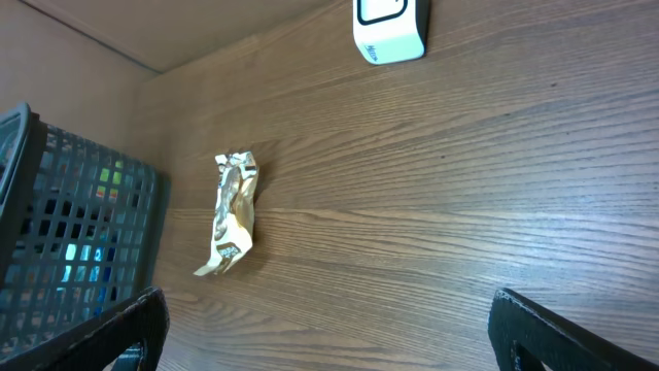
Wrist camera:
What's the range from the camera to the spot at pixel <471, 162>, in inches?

15.1 in

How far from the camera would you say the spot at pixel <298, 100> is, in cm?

57.8 cm

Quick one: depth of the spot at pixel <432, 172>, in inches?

16.1 in

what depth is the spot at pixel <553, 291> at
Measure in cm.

31.2 cm

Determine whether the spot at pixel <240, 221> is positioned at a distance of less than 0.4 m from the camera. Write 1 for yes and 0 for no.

0

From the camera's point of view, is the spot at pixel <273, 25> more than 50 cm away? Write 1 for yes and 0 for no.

1

